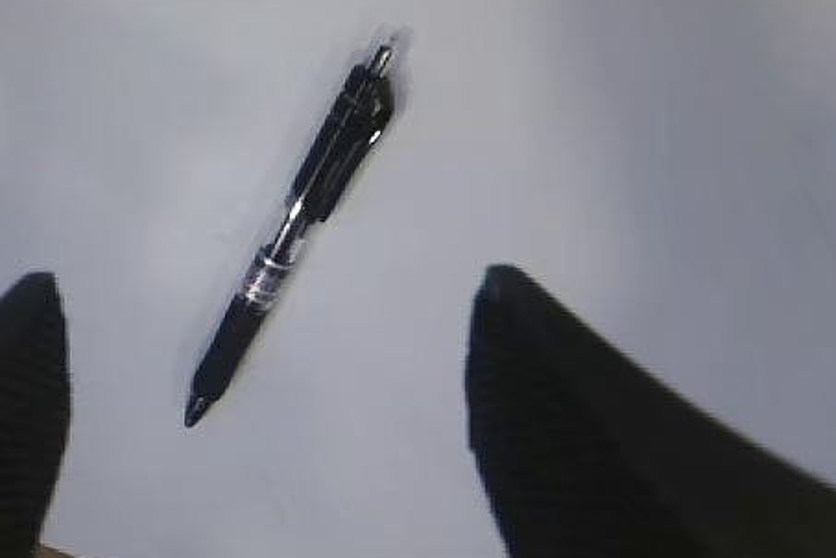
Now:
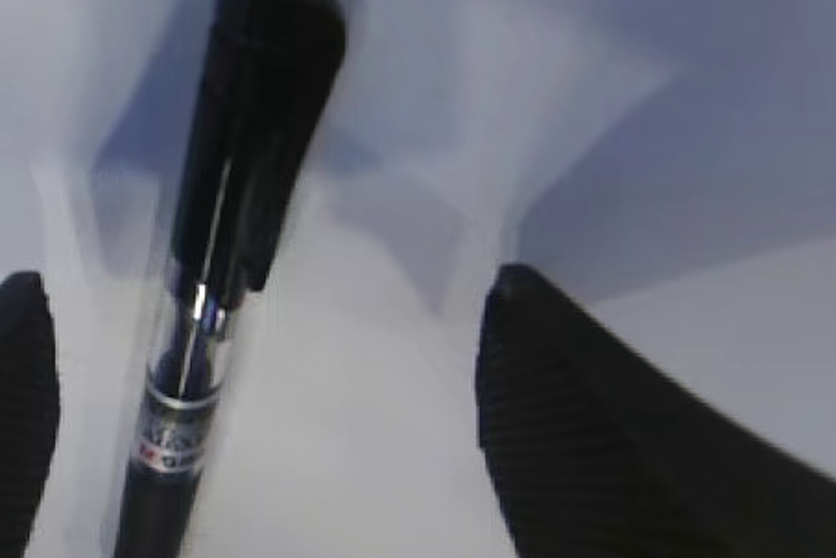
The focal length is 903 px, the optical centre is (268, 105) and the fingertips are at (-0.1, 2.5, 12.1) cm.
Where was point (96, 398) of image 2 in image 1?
[229, 261]
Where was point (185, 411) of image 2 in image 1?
[272, 268]
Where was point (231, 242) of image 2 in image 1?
[320, 187]
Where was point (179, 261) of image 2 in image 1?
[294, 184]
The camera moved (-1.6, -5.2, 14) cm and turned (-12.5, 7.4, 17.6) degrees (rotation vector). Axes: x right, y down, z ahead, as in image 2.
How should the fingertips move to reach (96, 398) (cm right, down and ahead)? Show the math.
Same point in image 1: (229, 261)
Lens distortion: small
With the camera's turn undone = (229, 261) rotated by (12.5, -7.4, -17.6) degrees = (133, 88)
Shift in y = 88 - 398 = -310 px
Pixels from centre = 88 - 105 = -17 px
Depth = (focal length · move down - pixels from centre · move ahead) / shift = (903 · (-5.2) - (-17) · 14) / (-310) = (-4695.6 - (-238)) / (-310) = -4457.6 / (-310) = 14.4 cm
Right of the camera = (x - centre x) · depth / focal length = (96 - 268) · 14.4 / 903 = -2.7 cm
Down from the camera = (y - centre y) · depth / focal length = (398 - 105) · 14.4 / 903 = 4.7 cm
Offset = (right, down, depth) - fingertips = (-2.7, 4.7, 14.4) - (-0.1, 2.5, 12.1) = (-2.6, 2.2, 2.3) cm
Between the fingers? no
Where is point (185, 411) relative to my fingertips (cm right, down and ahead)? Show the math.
Same point in image 1: (272, 268)
Lens distortion: small
With the camera's turn undone = (272, 268) rotated by (12.5, -7.4, -17.6) degrees = (176, 81)
Shift in y = 81 - 411 = -330 px
Pixels from centre = 81 - 105 = -24 px
Depth = (focal length · move down - pixels from centre · move ahead) / shift = (903 · (-5.2) - (-24) · 14) / (-330) = (-4695.6 - (-336)) / (-330) = -4359.6 / (-330) = 13.2 cm
Right of the camera = (x - centre x) · depth / focal length = (185 - 268) · 13.2 / 903 = -1.2 cm
Down from the camera = (y - centre y) · depth / focal length = (411 - 105) · 13.2 / 903 = 4.5 cm
Offset = (right, down, depth) - fingertips = (-1.2, 4.5, 13.2) - (-0.1, 2.5, 12.1) = (-1.1, 2.0, 1.1) cm
Between the fingers? no
